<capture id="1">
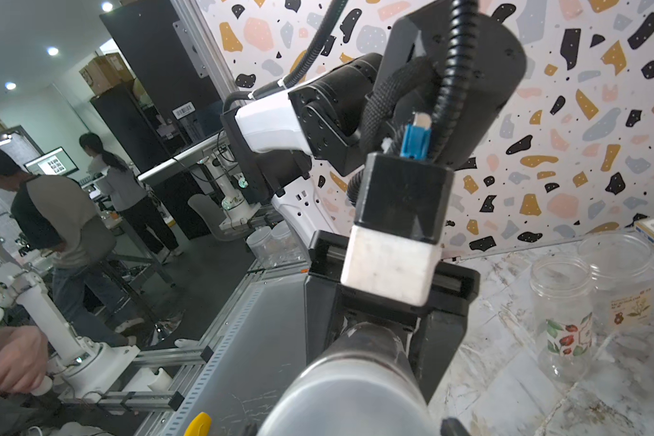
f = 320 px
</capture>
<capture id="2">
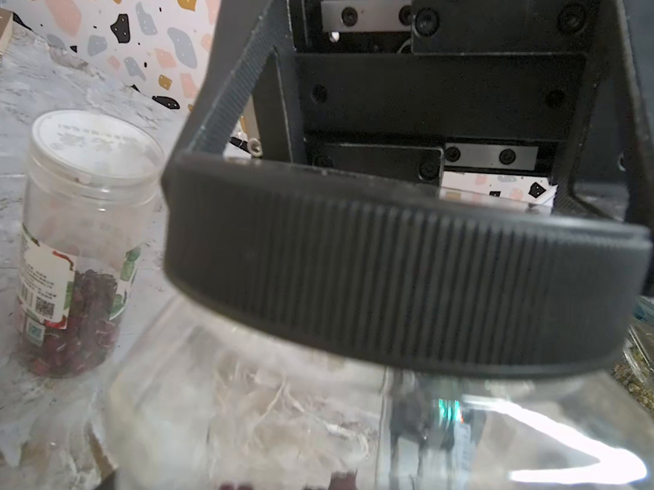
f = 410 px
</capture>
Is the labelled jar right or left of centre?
left
